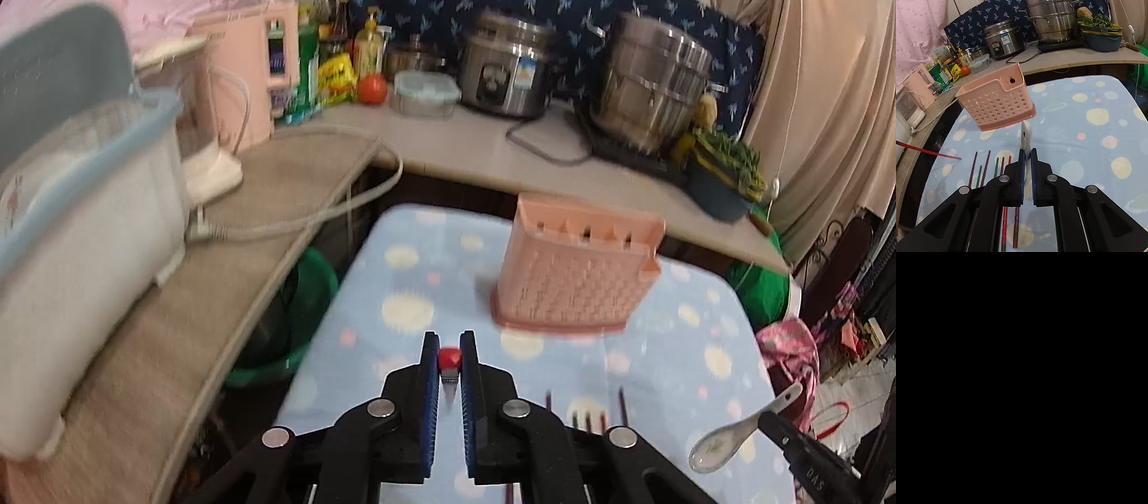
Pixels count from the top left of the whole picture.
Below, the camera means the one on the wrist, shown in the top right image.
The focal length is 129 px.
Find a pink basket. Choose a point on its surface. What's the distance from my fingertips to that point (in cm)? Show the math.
Where the fingertips would meet: at (1029, 157), depth ≈ 12.9 cm
Pink basket: at (996, 104), depth ≈ 32.8 cm
Ahead = object depth − fingertip depth = 32.8 − 12.9 = 19.9 cm
Right of the fingertips ≈ -8.4 cm
Down from the fingertips ≈ -8.0 cm
Total distance = √(ahead² + right² + down²) = √(19.9² + (-8.4)² + (-8.0)²) = 23.0 cm
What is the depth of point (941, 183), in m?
0.293
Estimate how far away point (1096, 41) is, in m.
0.482
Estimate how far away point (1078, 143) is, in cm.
26.2
